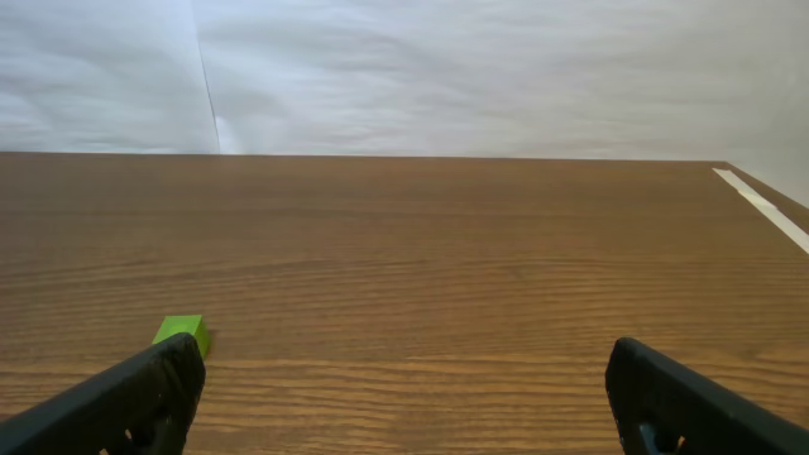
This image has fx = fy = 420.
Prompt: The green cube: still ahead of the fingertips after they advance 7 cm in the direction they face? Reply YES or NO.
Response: YES.

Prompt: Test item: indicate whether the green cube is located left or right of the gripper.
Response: Left.

